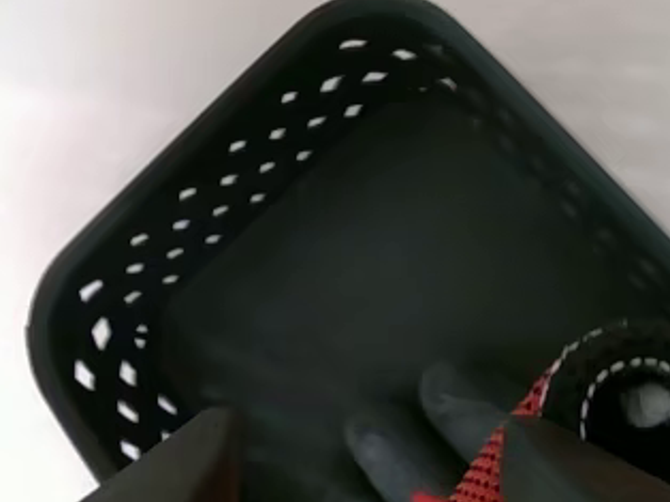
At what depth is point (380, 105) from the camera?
235 mm

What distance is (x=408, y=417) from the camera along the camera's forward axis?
0.687 feet

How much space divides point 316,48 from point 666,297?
3.87 inches

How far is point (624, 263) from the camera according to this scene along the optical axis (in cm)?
19.9

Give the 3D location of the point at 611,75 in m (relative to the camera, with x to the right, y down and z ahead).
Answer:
(0.074, -0.047, 0.228)

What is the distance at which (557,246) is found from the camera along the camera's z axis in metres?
0.220

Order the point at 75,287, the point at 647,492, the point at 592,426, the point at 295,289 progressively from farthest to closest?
the point at 295,289
the point at 75,287
the point at 592,426
the point at 647,492

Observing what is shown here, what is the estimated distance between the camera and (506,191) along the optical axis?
0.740 feet

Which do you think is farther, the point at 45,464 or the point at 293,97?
the point at 45,464

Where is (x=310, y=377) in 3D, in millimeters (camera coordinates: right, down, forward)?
(-7, 36, 233)

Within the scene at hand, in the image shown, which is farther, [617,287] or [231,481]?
[617,287]

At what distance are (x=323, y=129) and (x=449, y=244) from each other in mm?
46

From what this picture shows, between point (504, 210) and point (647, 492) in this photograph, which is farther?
point (504, 210)

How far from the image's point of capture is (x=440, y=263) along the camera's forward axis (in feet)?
0.747

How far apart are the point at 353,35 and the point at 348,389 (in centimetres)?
9.5

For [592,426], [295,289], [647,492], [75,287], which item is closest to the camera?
[647,492]

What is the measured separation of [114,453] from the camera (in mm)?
193

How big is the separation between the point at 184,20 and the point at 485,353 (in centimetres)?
14.2

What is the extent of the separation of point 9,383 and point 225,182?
115 mm

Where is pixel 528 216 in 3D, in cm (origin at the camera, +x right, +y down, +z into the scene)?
(5.1, -0.9, 22.3)

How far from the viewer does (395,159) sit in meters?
0.235

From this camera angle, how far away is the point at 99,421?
197 millimetres
